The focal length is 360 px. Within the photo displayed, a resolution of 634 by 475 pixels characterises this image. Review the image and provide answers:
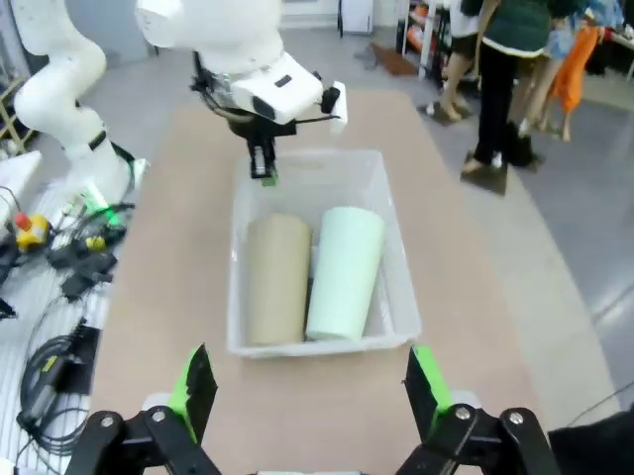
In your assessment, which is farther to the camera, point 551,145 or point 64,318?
point 551,145

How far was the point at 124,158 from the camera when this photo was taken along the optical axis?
868 millimetres

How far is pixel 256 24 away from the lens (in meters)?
0.280

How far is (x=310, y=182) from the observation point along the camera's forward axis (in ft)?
1.833

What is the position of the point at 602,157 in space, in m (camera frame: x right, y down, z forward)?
(2.213, -0.726, 2.100)

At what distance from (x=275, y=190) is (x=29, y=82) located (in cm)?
55.3

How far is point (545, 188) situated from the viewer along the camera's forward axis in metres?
1.863

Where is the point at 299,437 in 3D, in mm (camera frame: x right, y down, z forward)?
(-20, 212, 372)

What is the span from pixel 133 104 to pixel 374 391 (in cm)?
299.8

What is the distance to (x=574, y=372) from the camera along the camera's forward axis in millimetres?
1175

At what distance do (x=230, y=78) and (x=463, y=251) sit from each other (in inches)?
16.21

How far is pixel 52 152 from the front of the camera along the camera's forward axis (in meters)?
2.246

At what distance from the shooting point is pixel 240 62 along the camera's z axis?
308 millimetres

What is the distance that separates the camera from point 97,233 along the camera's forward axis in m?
0.720

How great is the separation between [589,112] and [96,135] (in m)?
3.736

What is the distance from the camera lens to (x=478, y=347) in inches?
17.02

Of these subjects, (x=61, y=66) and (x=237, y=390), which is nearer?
(x=237, y=390)

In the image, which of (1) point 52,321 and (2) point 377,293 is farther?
(1) point 52,321

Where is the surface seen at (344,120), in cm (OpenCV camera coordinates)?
(3.0, -14.8, 38.8)

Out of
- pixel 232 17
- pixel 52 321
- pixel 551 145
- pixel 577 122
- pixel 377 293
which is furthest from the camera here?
pixel 577 122

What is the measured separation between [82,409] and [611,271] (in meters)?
2.238

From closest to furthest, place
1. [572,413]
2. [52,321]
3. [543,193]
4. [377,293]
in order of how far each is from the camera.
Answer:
[377,293] < [52,321] < [572,413] < [543,193]

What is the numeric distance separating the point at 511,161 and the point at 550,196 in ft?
1.091
